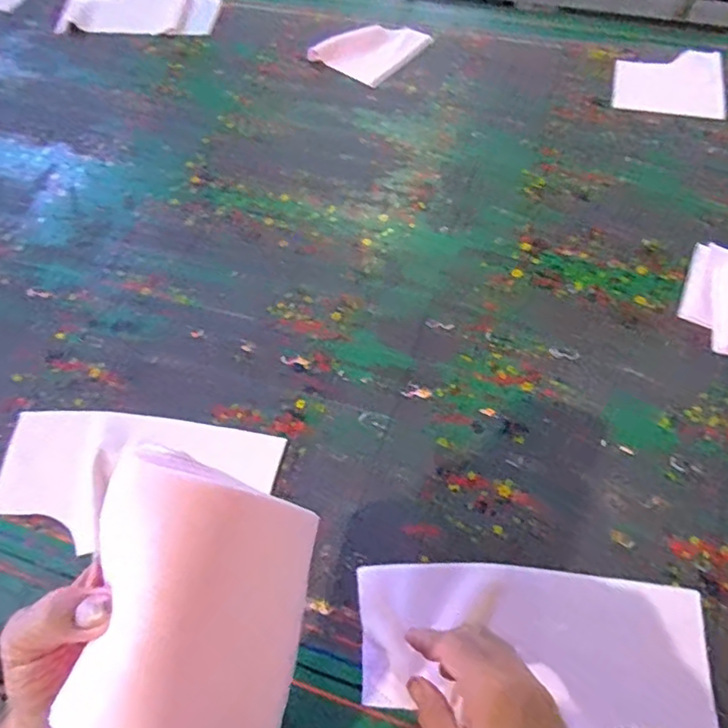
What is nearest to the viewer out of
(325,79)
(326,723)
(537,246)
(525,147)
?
(326,723)

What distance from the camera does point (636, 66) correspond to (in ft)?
3.029

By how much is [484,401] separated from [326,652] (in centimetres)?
30.9

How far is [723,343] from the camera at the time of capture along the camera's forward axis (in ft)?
2.192

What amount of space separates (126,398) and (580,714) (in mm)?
576

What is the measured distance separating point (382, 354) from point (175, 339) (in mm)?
265

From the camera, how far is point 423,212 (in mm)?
811

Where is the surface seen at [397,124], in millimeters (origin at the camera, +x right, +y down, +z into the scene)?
(53, -378, 891)

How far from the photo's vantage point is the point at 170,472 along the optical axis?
271 millimetres

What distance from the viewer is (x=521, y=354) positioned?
2.255 ft

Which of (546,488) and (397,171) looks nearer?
(546,488)

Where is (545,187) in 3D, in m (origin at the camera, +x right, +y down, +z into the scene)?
(0.259, -0.251, 0.808)

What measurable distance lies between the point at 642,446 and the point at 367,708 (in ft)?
1.271

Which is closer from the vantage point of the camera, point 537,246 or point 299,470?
point 299,470

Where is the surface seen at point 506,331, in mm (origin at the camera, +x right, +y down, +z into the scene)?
(176, -41, 705)

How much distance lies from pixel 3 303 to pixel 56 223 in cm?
14.4

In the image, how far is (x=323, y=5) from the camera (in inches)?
42.23

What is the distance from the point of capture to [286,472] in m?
0.634

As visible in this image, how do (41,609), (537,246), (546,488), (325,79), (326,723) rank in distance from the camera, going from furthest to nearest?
(325,79)
(537,246)
(546,488)
(326,723)
(41,609)

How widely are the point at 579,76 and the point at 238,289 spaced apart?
65.5 cm

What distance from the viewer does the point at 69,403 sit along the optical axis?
69.2 cm

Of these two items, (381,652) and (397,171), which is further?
(397,171)

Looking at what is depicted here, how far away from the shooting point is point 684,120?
864mm
